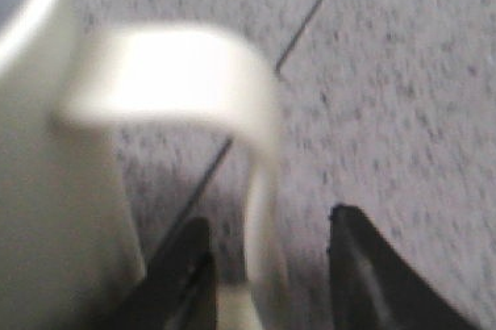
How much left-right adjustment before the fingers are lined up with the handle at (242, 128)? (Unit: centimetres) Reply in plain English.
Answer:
I need to move sideways to line up with the handle at (242, 128), and the move is 0.5 cm left.
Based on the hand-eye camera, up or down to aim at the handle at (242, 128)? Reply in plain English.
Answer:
As shown by the wrist cam, the gripper reaches the handle at (242, 128) in aim by moving up.
